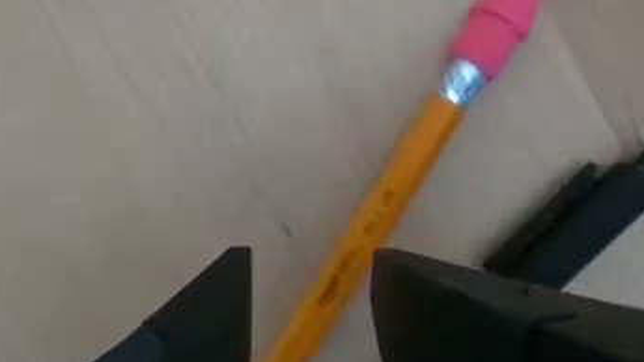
Input: How far away does the black pen at (540, 250) sit from the point where this was shot? I need it in centimetres. Round it. Answer in JSON.
Output: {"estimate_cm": 12}
Input: Give me the range from the camera to the orange pencil at (381, 232). I need it in centimetres. Round it. Answer in JSON.
Output: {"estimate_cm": 12}
Input: The surface at (553, 221) — depth? I need it in centimetres. Round it. Answer in JSON.
Output: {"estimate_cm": 12}
Input: How far away does the surface at (463, 316) sit from the point where this was shot? I need it in centimetres. Round it. Answer in JSON.
Output: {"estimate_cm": 8}
Input: Depth estimate for the surface at (71, 249), please. I need it in centimetres. Round it. Answer in JSON.
Output: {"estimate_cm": 12}
